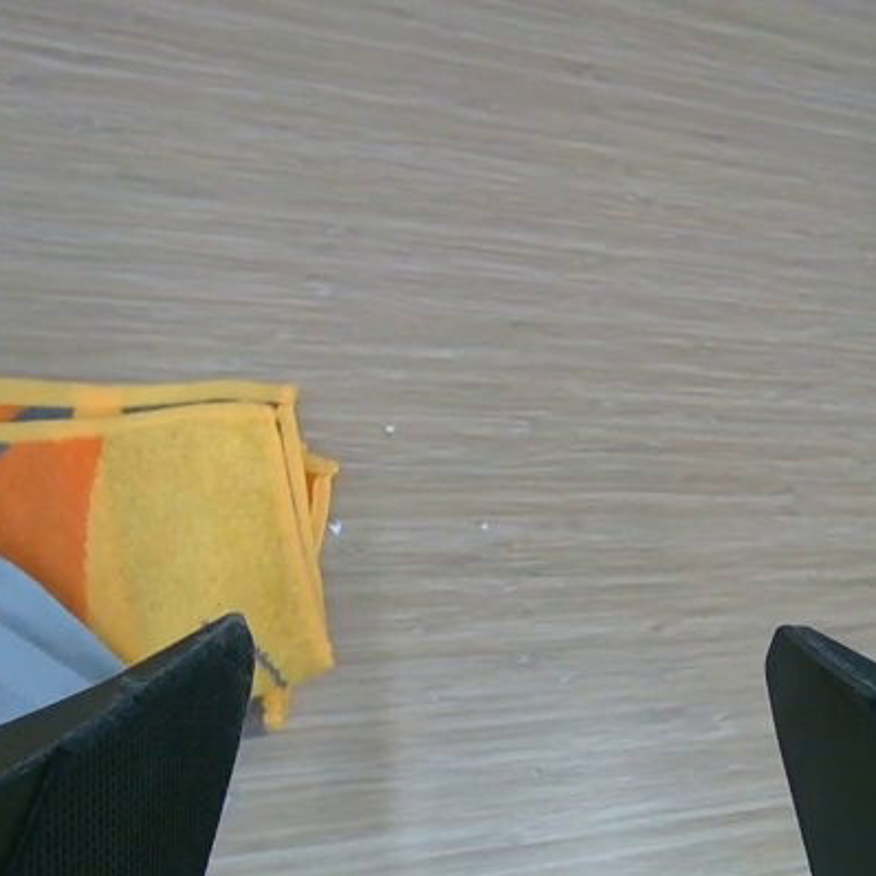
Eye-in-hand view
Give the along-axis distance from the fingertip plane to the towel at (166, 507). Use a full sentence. Only counting the approach direction, the towel at (166, 507) is forward of the fingertip plane by 13.8 cm.
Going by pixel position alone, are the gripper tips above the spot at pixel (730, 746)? Yes.
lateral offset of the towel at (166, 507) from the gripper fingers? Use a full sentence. The lateral offset of the towel at (166, 507) from the gripper fingertips is 13.7 cm to the left.
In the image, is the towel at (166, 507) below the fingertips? No.
